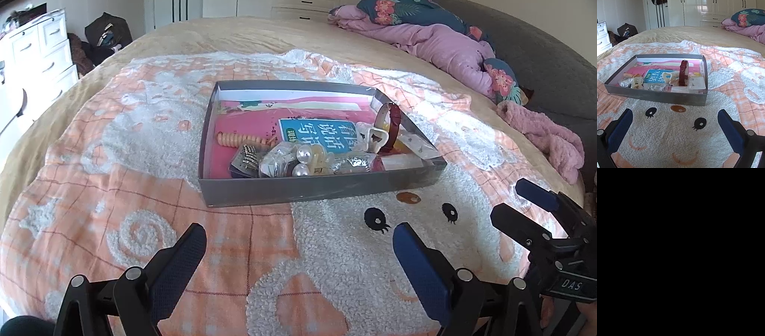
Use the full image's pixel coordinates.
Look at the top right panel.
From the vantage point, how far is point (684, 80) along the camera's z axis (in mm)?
288

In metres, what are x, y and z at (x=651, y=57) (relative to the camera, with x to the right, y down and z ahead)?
(-0.130, -0.115, 0.438)

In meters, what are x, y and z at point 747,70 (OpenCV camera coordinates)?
(0.266, -0.053, 0.359)

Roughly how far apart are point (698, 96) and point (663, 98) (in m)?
0.082

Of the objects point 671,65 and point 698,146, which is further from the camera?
point 671,65

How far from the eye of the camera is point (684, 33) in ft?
3.227

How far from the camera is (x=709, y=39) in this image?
77.2 cm

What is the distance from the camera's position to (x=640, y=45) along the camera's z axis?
2.276 feet

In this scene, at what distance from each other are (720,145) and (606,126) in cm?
25.1

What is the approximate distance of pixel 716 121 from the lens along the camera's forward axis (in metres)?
0.201

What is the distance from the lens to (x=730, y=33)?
1.115 m

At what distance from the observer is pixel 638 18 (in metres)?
2.561

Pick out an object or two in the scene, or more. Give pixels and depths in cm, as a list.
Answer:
- red watch strap (683,73): 27.6 cm

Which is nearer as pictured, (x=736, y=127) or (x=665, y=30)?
(x=736, y=127)

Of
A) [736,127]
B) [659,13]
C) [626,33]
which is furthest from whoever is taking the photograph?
[659,13]

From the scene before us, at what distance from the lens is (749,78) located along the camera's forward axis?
33.3cm

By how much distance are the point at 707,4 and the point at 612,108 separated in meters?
2.804

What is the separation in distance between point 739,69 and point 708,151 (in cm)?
33.2
